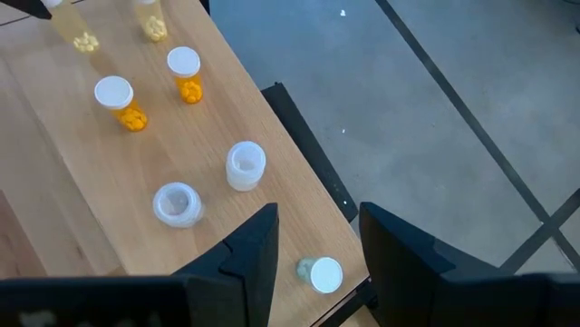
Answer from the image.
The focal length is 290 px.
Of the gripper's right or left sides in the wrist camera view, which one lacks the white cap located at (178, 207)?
Right.
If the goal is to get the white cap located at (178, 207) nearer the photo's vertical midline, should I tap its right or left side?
Left.
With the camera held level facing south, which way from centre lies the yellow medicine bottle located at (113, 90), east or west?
East.
